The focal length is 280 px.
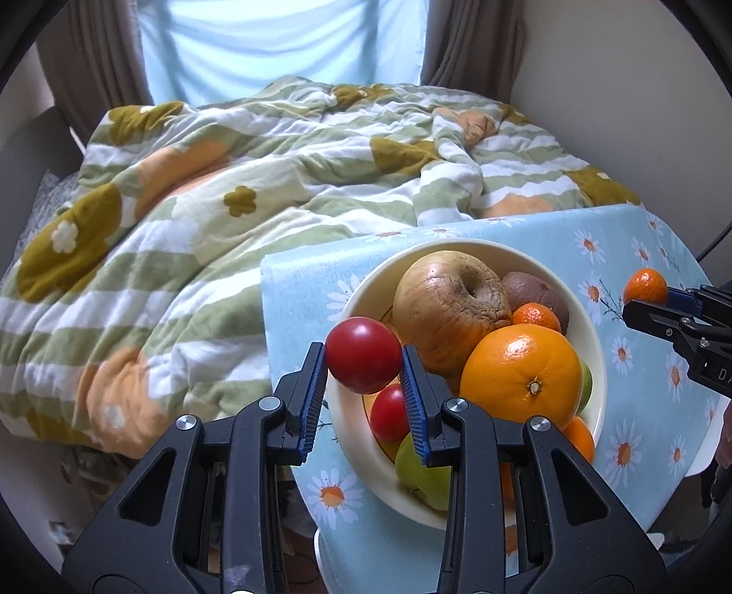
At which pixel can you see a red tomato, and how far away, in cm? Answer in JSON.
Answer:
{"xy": [363, 355], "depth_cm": 10.3}

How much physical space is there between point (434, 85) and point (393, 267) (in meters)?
1.371

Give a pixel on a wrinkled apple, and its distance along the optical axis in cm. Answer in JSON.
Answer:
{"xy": [451, 309], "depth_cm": 13.2}

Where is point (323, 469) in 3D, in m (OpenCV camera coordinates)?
(-0.025, 0.117, 0.144)

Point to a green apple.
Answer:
(421, 471)

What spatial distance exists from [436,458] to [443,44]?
57.63 inches

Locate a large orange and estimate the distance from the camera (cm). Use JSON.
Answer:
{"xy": [522, 373], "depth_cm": 9.0}

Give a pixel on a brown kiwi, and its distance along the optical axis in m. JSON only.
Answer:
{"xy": [533, 290], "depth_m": 0.173}

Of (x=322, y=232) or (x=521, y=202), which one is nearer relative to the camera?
(x=322, y=232)

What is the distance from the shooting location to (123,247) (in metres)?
0.400

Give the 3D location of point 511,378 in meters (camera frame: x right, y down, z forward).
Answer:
(0.055, 0.037, 0.091)

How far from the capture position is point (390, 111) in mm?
788

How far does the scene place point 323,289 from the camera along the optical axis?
8.60 inches

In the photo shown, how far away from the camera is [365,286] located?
17.7 centimetres

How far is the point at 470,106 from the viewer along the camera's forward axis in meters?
0.872

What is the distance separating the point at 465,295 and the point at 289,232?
40.2 centimetres

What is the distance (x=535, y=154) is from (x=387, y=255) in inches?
31.57

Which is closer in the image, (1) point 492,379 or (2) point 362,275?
(1) point 492,379

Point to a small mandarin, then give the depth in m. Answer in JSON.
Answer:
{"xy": [536, 316], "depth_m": 0.141}

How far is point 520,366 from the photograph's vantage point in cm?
9.2

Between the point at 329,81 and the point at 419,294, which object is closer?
the point at 419,294

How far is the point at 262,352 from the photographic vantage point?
1.133ft

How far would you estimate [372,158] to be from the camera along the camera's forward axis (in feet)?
1.888
